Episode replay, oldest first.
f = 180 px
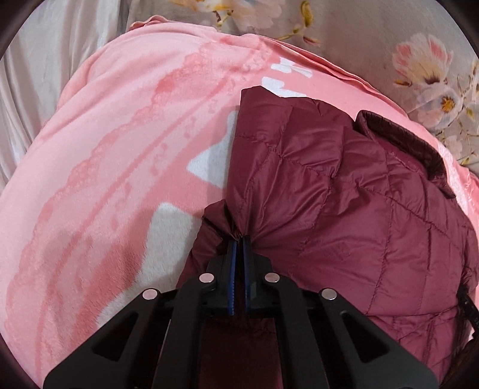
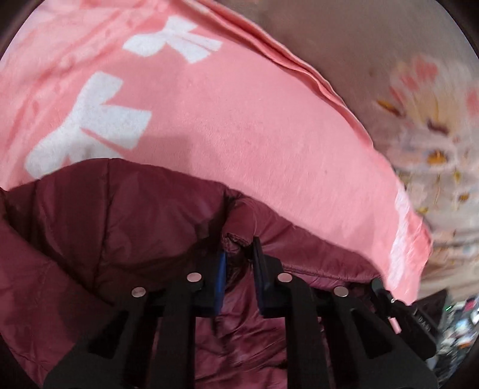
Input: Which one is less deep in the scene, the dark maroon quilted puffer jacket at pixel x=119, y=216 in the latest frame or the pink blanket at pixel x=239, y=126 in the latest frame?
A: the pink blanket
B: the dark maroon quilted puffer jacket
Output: B: the dark maroon quilted puffer jacket
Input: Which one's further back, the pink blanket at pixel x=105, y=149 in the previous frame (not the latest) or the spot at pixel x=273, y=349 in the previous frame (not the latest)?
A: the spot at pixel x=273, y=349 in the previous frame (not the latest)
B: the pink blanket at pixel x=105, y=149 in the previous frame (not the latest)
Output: B: the pink blanket at pixel x=105, y=149 in the previous frame (not the latest)
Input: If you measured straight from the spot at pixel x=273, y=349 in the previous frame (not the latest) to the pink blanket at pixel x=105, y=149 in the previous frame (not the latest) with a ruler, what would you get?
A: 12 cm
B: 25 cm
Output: B: 25 cm
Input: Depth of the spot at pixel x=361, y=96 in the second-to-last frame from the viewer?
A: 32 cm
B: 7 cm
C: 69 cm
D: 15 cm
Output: A: 32 cm
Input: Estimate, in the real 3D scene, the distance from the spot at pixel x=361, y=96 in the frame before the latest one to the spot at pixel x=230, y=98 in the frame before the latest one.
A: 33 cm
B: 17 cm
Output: A: 33 cm
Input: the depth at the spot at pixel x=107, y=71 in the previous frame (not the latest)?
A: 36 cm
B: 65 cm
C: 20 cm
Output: C: 20 cm
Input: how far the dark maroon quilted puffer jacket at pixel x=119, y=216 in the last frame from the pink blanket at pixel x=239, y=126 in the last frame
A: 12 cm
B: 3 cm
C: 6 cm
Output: A: 12 cm
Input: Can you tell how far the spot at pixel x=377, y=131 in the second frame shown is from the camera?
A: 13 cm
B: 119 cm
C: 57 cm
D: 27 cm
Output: D: 27 cm
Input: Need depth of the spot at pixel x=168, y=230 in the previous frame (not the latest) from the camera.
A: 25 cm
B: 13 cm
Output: B: 13 cm
